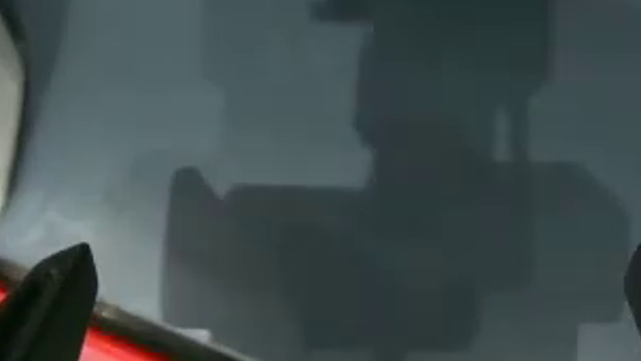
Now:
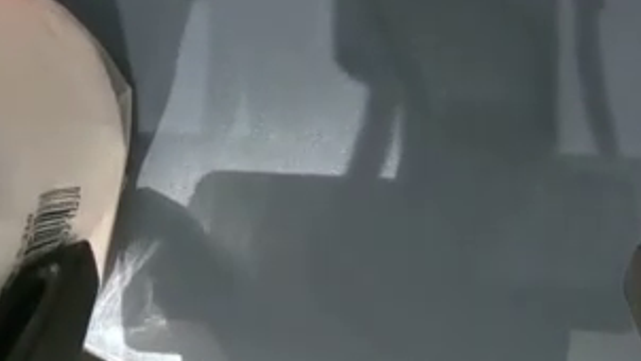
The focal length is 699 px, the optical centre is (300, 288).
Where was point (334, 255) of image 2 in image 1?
[109, 137]
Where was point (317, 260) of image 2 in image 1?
[96, 142]
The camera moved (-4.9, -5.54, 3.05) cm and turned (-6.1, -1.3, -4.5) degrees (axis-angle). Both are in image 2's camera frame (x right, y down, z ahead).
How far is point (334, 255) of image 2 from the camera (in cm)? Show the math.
Same point in image 1: (109, 137)
Lens distortion: small
With the camera's turn undone = (109, 137) rotated by (6.1, 1.3, 4.5) degrees = (136, 44)
Shift in y = 44 - 255 = -211 px
Pixels from centre = 44 - 288 = -244 px
Depth = (focal length × move down - pixels from centre × move ahead) / shift = (699 × (-5.54) - (-244) × 3.05) / (-211) = (-3872.46 - (-744.2)) / (-211) = -3128.26 / (-211) = 14.8 cm
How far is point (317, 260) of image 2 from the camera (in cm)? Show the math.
Same point in image 1: (96, 142)
Lens distortion: small
With the camera's turn undone = (96, 142) rotated by (6.1, 1.3, 4.5) degrees = (123, 48)
Shift in y = 48 - 260 = -212 px
Pixels from centre = 48 - 288 = -240 px
Depth = (focal length × move down - pixels from centre × move ahead) / shift = (699 × (-5.54) - (-240) × 3.05) / (-212) = (-3872.46 - (-732)) / (-212) = -3140.46 / (-212) = 14.8 cm
